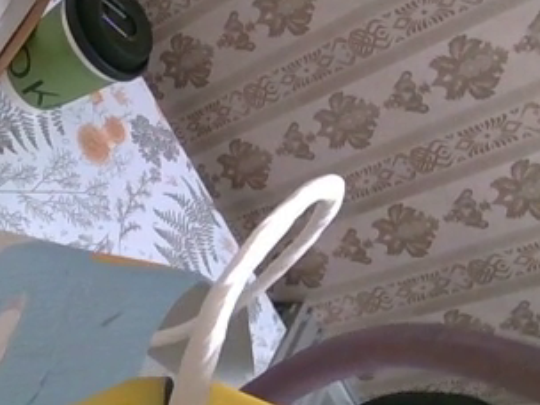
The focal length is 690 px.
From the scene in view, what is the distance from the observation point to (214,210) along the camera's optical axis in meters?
0.783

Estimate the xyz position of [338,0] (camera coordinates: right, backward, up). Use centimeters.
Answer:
(6.9, -72.1, 20.8)

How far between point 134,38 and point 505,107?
38.5 centimetres

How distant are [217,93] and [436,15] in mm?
253

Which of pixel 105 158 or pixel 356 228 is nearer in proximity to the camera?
pixel 105 158

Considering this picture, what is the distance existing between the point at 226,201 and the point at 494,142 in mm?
312

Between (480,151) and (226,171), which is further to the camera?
(226,171)

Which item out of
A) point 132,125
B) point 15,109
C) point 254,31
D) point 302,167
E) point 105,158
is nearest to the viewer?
point 15,109

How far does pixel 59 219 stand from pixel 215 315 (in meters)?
0.522

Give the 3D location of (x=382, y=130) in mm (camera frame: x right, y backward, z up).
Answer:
(118, -766, 78)

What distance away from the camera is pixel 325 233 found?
84.2 centimetres

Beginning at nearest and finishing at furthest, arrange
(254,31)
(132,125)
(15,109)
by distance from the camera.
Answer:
(15,109) < (132,125) < (254,31)

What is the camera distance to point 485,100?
722 millimetres

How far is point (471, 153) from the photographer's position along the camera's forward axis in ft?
2.459

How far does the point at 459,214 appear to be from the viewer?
2.563ft

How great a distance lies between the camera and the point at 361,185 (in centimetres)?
80.1

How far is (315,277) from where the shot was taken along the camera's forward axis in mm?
872

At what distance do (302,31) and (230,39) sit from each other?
0.084m

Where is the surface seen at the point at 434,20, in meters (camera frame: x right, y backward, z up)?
(0.159, -0.702, 0.180)

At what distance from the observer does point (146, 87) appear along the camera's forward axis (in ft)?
2.460

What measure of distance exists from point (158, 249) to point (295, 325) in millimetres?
247

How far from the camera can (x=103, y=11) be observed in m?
0.513

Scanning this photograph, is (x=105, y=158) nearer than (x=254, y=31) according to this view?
Yes
